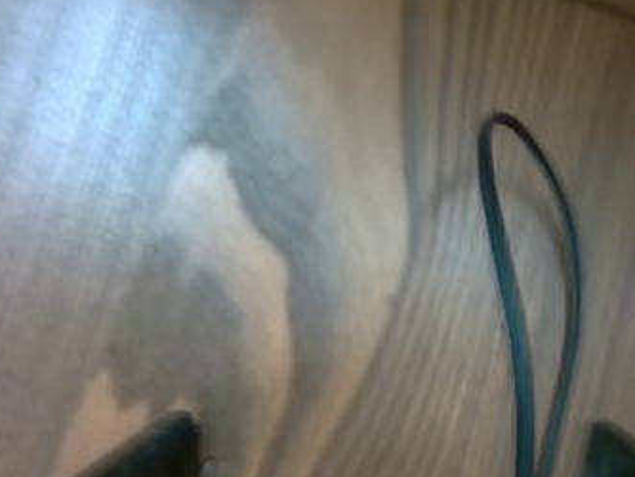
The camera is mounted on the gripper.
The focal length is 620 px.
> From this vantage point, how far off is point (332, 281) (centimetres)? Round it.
25 centimetres.
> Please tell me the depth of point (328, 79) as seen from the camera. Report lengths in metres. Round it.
0.26 metres.
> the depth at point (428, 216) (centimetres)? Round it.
25 centimetres.
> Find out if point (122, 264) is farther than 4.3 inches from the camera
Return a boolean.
True
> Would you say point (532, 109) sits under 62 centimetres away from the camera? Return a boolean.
True
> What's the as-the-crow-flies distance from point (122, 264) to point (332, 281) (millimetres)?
84 millimetres.
